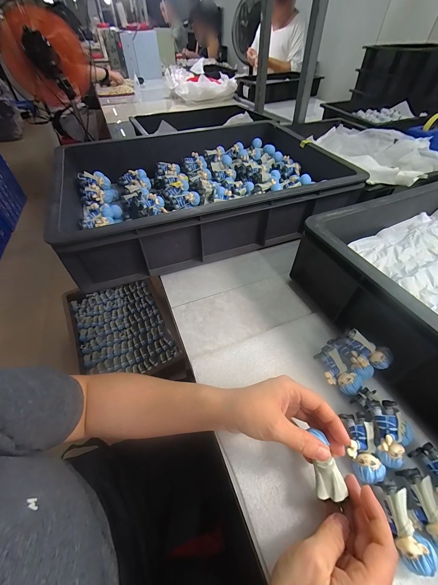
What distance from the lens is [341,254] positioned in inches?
12.11

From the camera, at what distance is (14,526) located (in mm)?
168

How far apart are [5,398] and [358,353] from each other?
0.38 m

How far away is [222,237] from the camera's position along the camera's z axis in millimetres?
460

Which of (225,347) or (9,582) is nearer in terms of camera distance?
(9,582)

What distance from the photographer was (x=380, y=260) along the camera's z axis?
388 mm

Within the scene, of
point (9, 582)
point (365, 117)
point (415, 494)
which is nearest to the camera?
point (9, 582)

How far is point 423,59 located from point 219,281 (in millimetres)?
1478

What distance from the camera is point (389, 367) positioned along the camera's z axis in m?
0.30

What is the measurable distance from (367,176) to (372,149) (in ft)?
1.23

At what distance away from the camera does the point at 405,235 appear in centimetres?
43.5

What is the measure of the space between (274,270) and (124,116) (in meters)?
1.86

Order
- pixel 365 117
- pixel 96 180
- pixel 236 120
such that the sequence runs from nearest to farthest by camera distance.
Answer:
1. pixel 96 180
2. pixel 236 120
3. pixel 365 117

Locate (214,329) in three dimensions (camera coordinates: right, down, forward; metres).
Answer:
(-0.008, 0.058, 0.380)

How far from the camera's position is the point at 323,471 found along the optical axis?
0.23 meters

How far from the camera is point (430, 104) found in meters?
1.23

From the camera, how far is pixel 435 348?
0.797 feet

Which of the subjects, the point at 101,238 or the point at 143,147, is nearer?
the point at 101,238

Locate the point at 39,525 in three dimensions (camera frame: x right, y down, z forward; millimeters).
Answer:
(-138, 179, 183)

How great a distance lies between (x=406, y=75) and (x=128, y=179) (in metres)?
1.39

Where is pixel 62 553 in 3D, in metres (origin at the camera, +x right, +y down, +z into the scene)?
(-0.126, 0.210, 0.193)

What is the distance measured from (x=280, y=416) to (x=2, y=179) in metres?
2.75

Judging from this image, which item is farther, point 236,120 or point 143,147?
point 236,120
